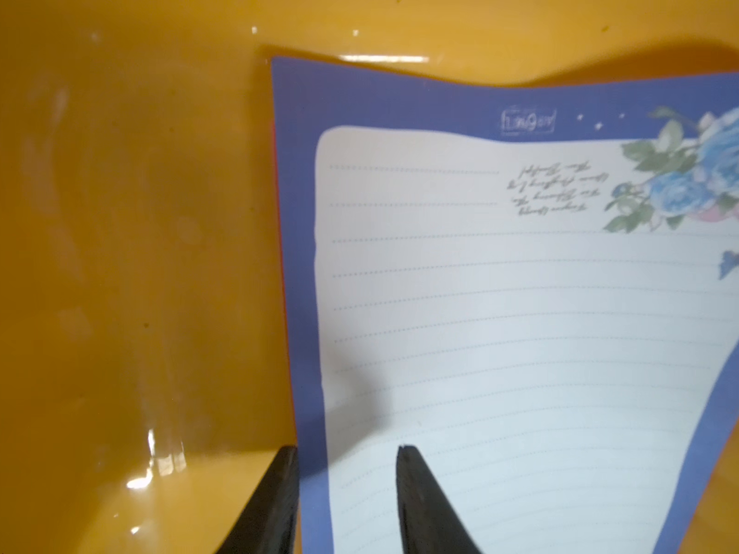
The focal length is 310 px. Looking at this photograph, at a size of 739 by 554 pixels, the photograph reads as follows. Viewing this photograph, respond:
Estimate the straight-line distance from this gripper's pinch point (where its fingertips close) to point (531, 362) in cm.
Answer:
6.9

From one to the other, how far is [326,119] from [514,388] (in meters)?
0.101

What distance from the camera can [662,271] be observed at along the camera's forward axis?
0.113 m

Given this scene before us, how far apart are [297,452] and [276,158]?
0.251ft

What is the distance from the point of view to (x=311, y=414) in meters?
0.092

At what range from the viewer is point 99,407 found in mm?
77

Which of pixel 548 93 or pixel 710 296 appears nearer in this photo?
pixel 548 93

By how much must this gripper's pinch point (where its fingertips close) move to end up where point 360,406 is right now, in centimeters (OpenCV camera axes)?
(0.5, -1.4, 0.2)

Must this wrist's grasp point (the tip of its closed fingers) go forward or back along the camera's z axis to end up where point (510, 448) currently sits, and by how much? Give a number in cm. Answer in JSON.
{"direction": "forward", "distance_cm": 2.4}

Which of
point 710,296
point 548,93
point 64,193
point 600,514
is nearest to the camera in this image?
point 64,193

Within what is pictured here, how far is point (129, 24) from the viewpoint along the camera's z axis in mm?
63

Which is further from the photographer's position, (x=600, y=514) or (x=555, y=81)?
(x=600, y=514)

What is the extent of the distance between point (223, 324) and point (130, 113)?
52mm

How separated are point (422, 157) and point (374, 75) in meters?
0.022

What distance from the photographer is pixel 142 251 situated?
0.243 ft

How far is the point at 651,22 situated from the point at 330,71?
0.090 m

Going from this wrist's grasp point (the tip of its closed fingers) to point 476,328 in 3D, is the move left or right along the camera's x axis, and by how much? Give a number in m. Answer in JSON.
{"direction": "right", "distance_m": 0.041}

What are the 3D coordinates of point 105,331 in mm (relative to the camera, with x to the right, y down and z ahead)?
(-69, 13, 75)

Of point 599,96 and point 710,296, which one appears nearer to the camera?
point 599,96

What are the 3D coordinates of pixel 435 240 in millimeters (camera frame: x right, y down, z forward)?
(18, -10, 90)

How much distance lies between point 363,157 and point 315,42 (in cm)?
2.5

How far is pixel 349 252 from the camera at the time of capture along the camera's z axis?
84 mm

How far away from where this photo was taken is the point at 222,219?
3.04 inches

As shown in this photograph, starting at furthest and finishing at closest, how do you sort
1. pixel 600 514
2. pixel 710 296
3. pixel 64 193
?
pixel 600 514 > pixel 710 296 > pixel 64 193

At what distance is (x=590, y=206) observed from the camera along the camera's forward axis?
9.9 centimetres

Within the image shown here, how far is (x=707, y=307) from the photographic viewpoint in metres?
0.125

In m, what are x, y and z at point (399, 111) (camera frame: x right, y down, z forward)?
(0.007, -0.038, 0.078)
